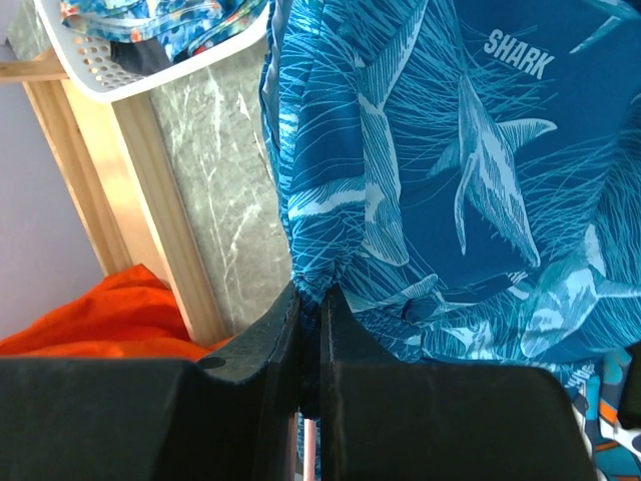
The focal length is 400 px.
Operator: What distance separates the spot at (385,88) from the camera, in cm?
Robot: Looks like 15.8 cm.
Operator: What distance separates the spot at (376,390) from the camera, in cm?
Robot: Looks like 3.2 cm.
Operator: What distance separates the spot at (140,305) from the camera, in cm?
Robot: Looks like 66.0 cm.
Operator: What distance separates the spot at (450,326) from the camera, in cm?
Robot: Looks like 20.5 cm.
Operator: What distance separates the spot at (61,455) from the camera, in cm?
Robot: Looks like 2.9 cm.
